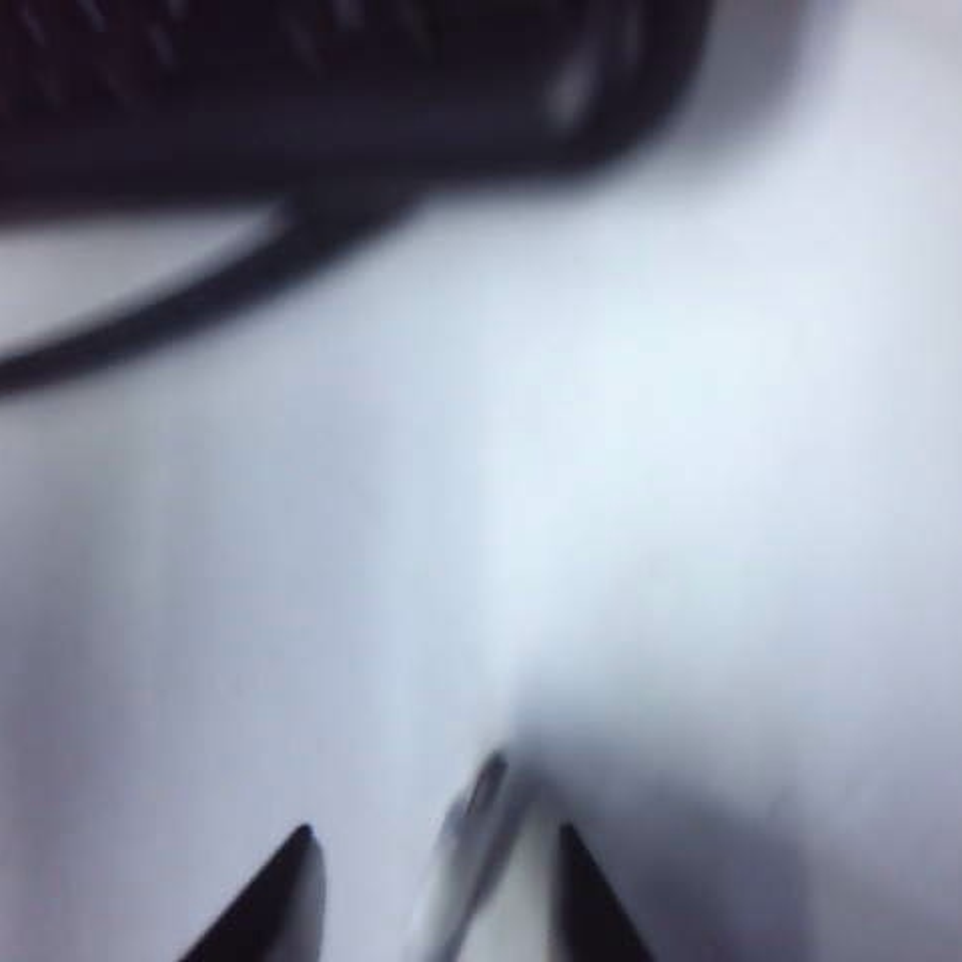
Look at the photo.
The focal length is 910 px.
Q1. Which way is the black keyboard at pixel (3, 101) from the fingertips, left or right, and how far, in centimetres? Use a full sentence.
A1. Lining my fingers up with the black keyboard at pixel (3, 101) takes a sideways move of 8.4 cm to the left.

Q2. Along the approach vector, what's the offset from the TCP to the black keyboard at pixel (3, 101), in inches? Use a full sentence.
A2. Measured along the approach axis, the fingertips are short of the black keyboard at pixel (3, 101) by 4.2 in.

